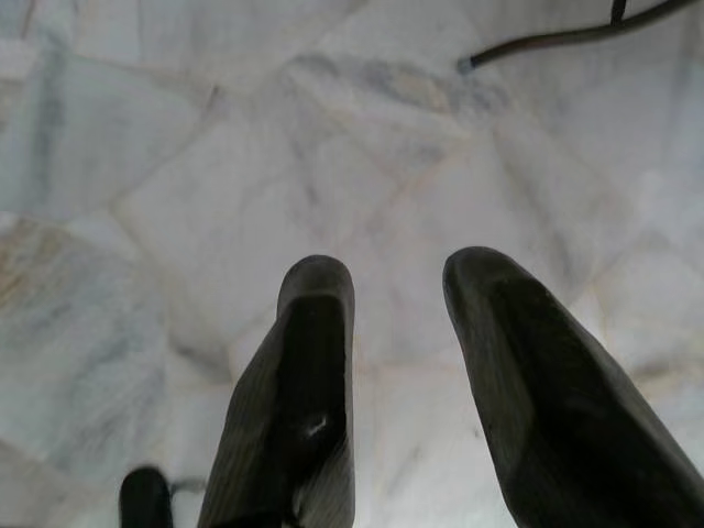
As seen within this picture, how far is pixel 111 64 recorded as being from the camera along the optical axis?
0.833 m

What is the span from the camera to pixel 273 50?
81.3 centimetres

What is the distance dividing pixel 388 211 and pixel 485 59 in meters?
0.316

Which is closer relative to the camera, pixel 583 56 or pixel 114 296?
pixel 114 296

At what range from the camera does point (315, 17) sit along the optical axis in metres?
0.826

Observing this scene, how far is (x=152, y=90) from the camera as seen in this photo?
2.680ft

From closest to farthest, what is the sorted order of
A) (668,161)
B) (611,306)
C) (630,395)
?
(630,395), (611,306), (668,161)

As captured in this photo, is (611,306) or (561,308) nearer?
(561,308)

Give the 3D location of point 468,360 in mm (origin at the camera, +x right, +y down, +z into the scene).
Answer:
(24, 20, 90)

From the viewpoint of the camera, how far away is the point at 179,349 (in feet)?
2.219

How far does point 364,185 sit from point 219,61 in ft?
1.226

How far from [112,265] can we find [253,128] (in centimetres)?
32.8

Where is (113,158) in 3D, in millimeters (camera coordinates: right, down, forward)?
(-427, -183, 793)

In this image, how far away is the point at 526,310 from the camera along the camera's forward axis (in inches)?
2.64

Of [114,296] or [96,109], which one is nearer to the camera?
[114,296]

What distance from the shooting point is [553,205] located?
72.8 cm

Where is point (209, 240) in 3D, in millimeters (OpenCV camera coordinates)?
(-230, -33, 719)

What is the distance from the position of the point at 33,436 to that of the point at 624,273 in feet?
3.071

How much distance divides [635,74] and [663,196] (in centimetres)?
24.6

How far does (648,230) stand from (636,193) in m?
0.072

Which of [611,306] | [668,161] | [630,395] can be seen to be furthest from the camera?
[668,161]

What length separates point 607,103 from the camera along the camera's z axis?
2.634 feet

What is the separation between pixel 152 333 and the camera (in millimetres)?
683
